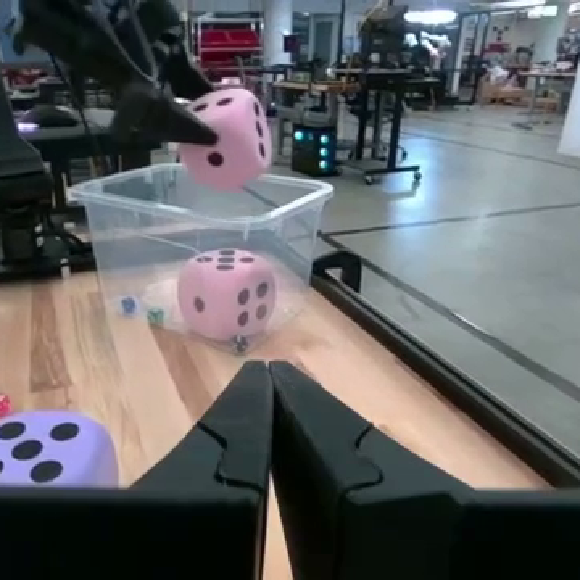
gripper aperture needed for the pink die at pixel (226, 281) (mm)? 102 mm.
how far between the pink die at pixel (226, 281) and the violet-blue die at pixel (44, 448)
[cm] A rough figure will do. 27 cm.
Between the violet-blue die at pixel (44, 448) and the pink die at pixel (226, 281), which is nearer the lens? The violet-blue die.
